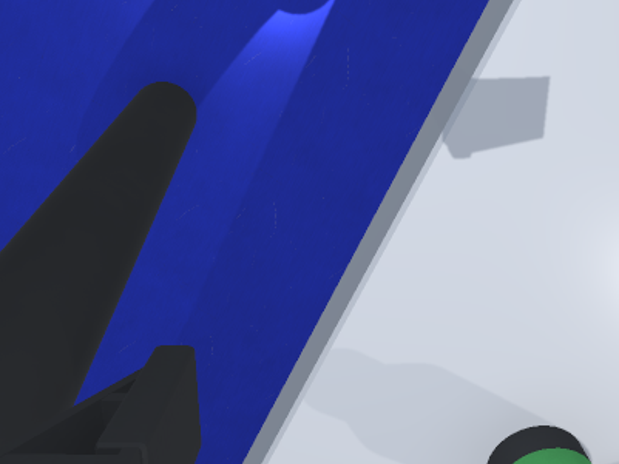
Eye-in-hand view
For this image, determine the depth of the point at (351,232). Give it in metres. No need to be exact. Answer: 1.04 m.
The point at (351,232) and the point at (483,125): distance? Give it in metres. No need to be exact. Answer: 0.79 m.
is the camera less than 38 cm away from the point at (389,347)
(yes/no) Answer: Yes.
